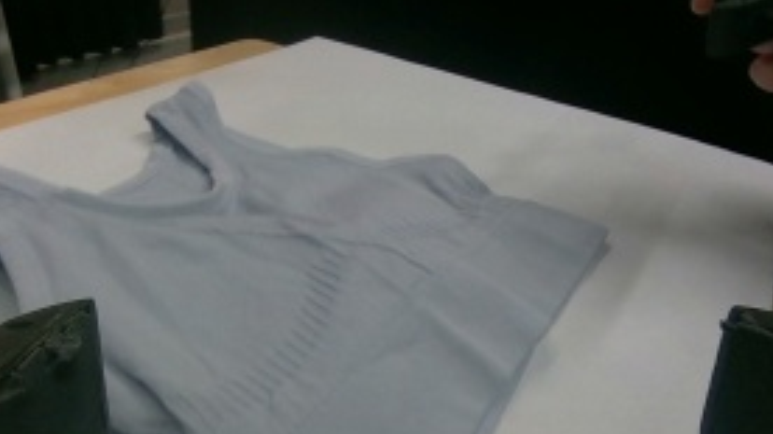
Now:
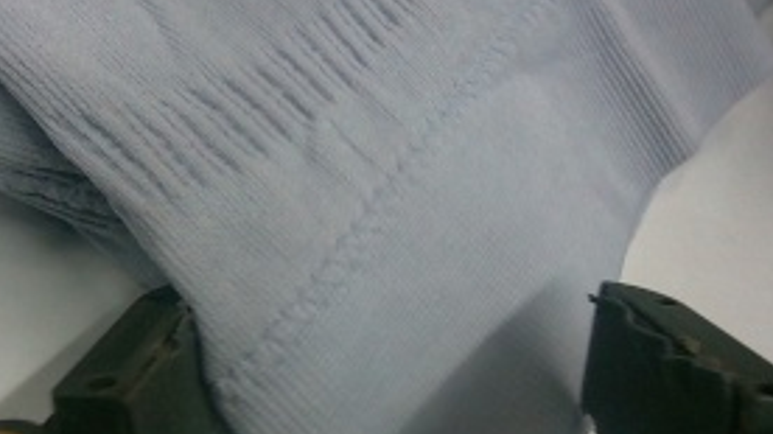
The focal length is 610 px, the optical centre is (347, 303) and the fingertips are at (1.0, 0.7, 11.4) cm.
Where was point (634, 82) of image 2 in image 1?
[460, 349]
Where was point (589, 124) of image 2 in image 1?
[440, 372]
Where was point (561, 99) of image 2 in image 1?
[419, 362]
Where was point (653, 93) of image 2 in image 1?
[473, 353]
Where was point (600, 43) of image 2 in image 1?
[438, 333]
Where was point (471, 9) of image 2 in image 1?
[354, 331]
